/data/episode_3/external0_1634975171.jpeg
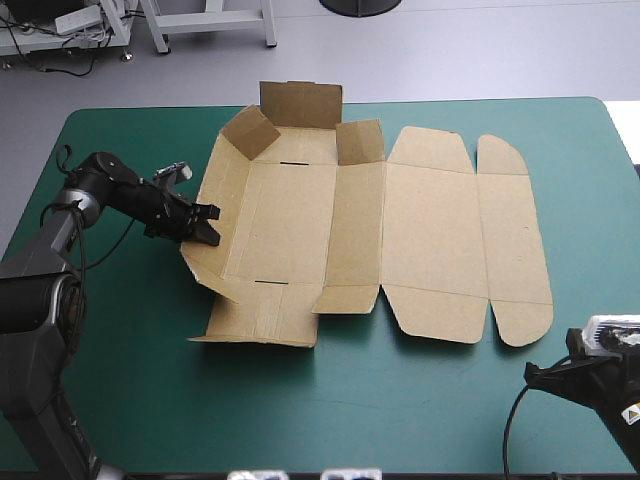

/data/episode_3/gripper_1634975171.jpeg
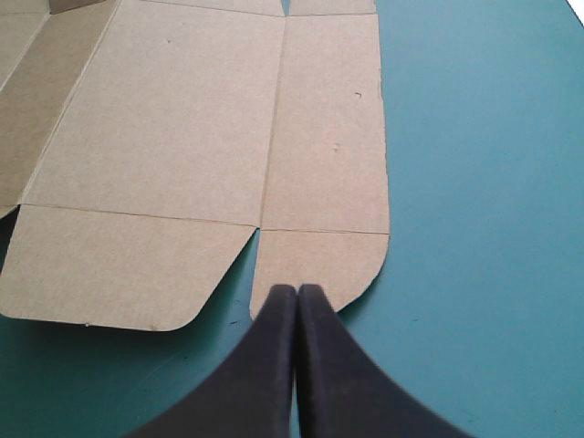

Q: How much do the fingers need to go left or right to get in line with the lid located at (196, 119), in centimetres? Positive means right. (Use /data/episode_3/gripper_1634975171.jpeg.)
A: -8.9
